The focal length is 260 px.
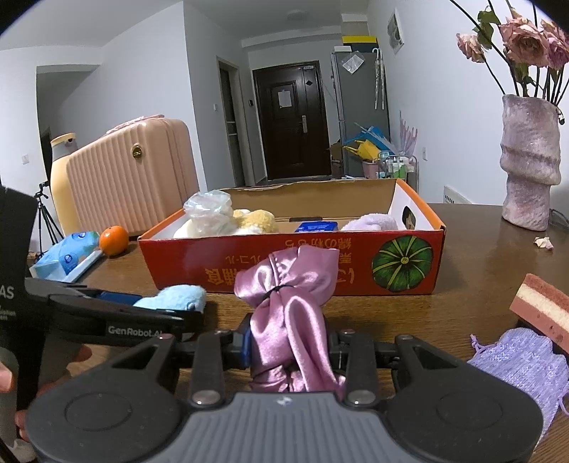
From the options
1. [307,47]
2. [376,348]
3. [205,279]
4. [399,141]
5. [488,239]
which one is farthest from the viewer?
[307,47]

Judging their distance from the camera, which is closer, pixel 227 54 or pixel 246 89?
pixel 227 54

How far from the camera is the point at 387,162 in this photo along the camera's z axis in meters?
1.710

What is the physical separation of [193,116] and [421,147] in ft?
7.100

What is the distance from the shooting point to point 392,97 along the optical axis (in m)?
2.096

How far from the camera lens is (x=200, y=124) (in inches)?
98.36

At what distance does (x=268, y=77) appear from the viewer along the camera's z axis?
12.735ft

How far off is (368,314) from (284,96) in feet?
15.558

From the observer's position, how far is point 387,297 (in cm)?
24.4

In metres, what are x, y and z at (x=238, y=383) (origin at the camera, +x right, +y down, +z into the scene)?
(-0.032, 0.085, 0.162)

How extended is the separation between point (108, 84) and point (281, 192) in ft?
11.364

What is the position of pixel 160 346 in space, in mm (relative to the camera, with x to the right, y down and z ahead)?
(-43, 31, 81)

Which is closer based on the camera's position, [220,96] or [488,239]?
[488,239]

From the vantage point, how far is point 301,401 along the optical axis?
5.5 cm

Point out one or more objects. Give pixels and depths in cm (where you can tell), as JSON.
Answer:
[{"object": "pink satin pouch", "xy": [290, 306], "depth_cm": 11.6}, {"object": "lilac pouch", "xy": [516, 360]}]

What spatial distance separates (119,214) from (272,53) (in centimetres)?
466.2

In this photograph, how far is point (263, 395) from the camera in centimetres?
5.7

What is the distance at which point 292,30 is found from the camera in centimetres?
318.1
